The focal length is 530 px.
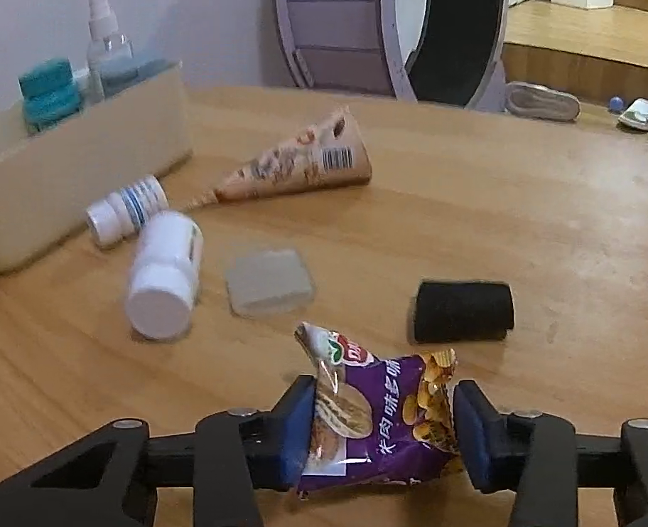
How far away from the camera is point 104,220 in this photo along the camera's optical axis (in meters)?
0.287

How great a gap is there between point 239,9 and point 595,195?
1097 millimetres

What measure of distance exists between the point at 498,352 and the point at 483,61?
5.011ft

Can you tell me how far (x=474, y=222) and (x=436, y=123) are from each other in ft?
0.463

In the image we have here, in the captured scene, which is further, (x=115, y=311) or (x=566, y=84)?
(x=566, y=84)

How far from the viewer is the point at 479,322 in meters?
0.204

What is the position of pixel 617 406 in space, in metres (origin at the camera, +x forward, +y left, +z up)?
(0.168, -0.106, -0.053)

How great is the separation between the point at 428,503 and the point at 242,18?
123.3 cm

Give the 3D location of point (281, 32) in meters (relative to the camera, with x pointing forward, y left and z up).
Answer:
(1.100, 0.103, 0.510)

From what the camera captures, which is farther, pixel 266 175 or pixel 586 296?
pixel 266 175

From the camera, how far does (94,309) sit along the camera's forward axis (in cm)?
25.6

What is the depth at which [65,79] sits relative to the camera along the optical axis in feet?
1.167

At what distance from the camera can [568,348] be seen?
19.5 centimetres

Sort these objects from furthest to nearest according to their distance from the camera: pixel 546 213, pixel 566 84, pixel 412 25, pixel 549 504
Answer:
pixel 566 84
pixel 412 25
pixel 546 213
pixel 549 504

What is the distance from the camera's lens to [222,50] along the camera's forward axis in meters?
1.156

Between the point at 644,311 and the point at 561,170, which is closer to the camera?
the point at 644,311

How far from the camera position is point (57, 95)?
356 millimetres

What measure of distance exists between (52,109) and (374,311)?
0.298 m

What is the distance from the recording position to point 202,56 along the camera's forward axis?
1.113m

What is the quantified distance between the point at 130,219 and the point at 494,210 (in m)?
0.207

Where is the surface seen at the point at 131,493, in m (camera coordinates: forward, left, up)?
(0.075, 0.032, -0.036)

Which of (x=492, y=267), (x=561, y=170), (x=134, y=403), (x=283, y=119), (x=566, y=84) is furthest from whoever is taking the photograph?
(x=566, y=84)

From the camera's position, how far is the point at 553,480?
0.071m
